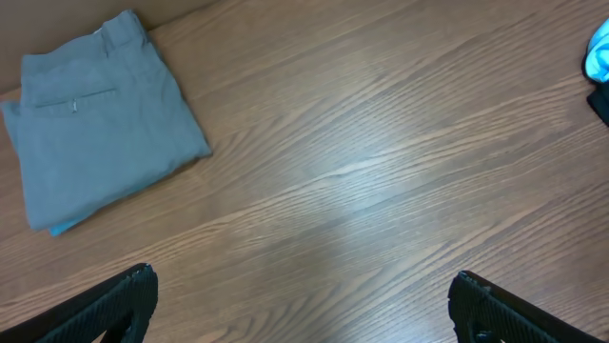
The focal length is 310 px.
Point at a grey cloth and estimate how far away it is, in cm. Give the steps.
Position in the image: (105, 131)
Endpoints: (19, 156), (172, 76)
Span in pixels = √((172 - 19)² + (156 - 76)²) = 173 px
Real span ≈ 25.7 cm
Depth = focal length · real span / span in pixels = 310 · 25.7 / 173 = 46.1 cm
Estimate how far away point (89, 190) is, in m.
0.45
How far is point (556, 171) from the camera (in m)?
0.46
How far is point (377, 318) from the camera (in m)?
0.45
